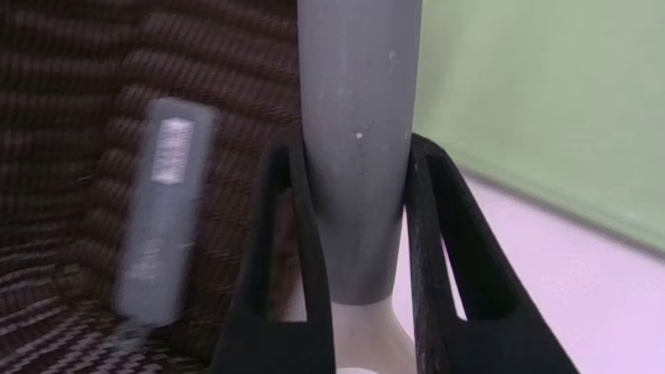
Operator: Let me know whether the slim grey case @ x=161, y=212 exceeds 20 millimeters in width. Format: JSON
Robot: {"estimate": true}
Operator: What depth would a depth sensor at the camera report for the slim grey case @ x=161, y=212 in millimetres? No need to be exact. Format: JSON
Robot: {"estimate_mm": 317}
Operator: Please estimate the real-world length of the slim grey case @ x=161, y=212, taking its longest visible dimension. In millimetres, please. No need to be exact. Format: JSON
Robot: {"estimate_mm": 148}
